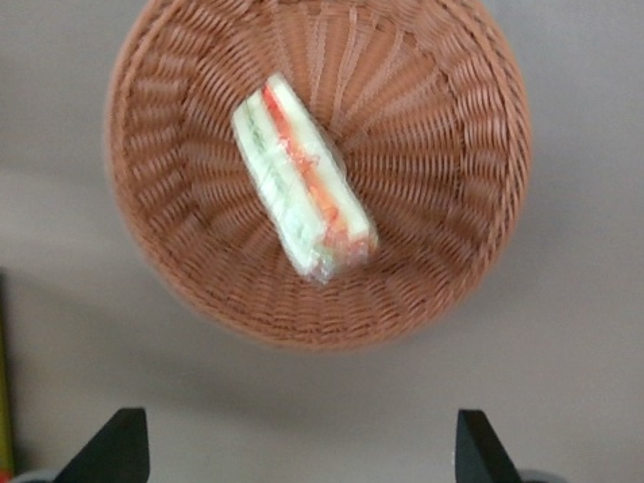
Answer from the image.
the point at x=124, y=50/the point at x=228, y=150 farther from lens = the point at x=228, y=150
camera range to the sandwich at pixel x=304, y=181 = 32.2 cm
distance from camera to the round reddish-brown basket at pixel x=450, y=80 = 37.4 cm
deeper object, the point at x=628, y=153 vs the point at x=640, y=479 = the point at x=640, y=479
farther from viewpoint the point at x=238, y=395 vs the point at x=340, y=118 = the point at x=238, y=395
